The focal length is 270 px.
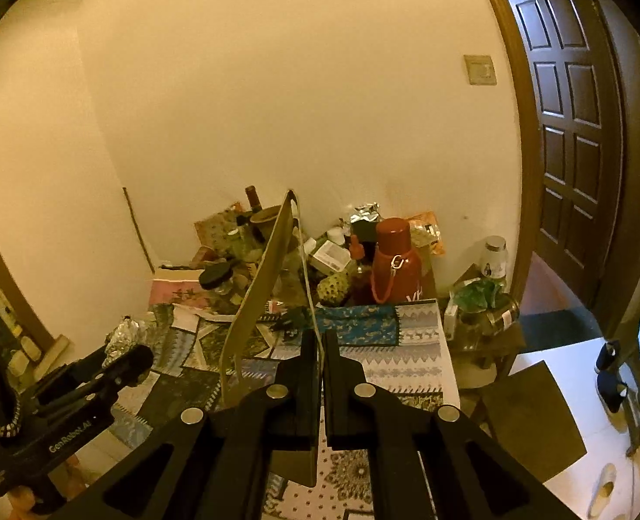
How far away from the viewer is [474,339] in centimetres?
68.6

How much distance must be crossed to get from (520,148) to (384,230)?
0.550 metres

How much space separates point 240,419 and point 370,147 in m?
0.743

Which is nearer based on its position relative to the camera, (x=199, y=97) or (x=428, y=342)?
(x=428, y=342)

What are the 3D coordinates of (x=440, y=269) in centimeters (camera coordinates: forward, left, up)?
(84.8, -40.9, -3.0)

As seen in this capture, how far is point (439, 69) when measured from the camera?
0.520 metres

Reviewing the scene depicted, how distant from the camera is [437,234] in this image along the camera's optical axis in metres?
0.732

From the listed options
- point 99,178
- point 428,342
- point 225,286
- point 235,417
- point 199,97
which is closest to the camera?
point 235,417

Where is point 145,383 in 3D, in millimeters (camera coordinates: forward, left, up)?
(531, 454, -316)

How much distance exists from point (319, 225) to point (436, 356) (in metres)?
0.559

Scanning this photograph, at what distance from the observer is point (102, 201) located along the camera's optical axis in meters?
0.865

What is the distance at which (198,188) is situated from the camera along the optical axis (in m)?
0.881

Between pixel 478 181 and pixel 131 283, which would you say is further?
pixel 131 283

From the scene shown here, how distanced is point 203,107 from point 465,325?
105.5cm

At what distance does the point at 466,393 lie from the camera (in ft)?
3.056

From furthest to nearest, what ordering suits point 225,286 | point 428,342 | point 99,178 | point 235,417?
1. point 99,178
2. point 225,286
3. point 428,342
4. point 235,417

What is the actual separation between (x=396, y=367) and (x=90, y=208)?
1.237m

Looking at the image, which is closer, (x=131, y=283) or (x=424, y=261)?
(x=424, y=261)

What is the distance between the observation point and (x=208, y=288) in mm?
600

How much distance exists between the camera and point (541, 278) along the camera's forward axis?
1345mm

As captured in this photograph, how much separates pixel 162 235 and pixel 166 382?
2.428 ft

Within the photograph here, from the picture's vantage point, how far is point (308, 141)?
0.721 meters

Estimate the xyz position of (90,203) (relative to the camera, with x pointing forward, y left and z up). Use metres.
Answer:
(0.804, 0.966, 0.254)
